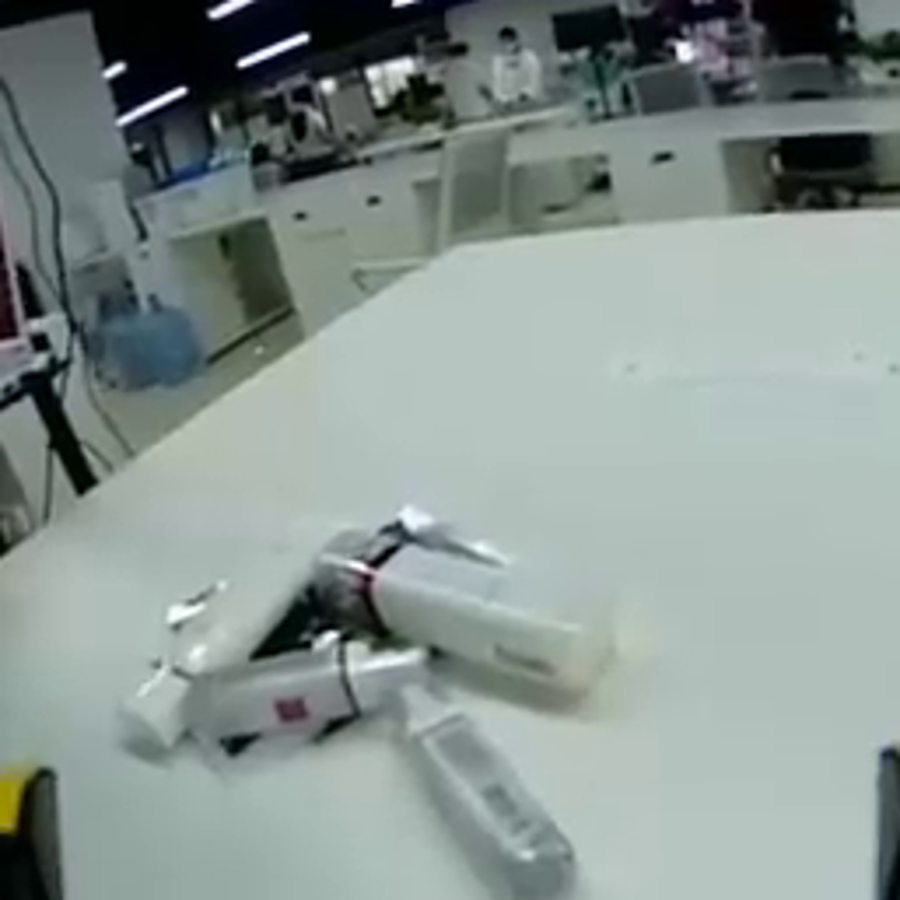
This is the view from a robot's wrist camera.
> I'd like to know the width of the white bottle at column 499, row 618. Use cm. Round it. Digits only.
5
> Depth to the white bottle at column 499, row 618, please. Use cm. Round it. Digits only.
33
